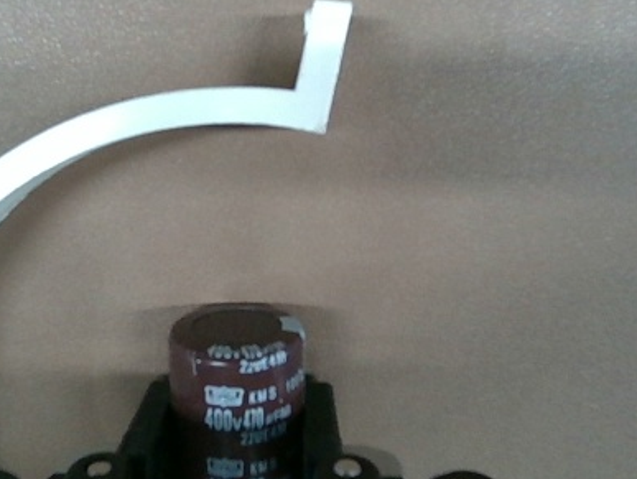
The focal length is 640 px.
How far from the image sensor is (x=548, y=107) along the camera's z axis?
14.7 cm

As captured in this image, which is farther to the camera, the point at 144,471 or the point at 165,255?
the point at 165,255

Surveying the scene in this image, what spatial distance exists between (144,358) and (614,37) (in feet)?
0.436

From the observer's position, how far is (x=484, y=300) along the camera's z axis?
159 millimetres

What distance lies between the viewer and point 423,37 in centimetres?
14.1

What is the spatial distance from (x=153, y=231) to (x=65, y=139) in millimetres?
36

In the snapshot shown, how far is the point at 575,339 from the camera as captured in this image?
0.164m

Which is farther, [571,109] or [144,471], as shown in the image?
[571,109]

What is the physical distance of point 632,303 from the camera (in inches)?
6.40

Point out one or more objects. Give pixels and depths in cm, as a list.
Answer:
- curved white strip [74,152]: 11.9 cm
- dark brown electrolytic capacitor [239,417]: 13.3 cm

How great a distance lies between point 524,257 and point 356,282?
0.041m

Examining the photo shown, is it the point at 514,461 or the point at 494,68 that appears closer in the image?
the point at 494,68

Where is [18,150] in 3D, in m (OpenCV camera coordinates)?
(-0.058, -0.017, 0.118)

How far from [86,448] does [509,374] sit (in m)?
0.109

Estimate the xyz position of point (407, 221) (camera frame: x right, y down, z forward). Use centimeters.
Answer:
(2.1, -0.4, 15.2)

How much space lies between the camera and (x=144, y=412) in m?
0.143

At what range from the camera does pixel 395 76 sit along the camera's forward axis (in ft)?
0.467

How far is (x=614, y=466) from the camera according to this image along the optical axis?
6.90 inches
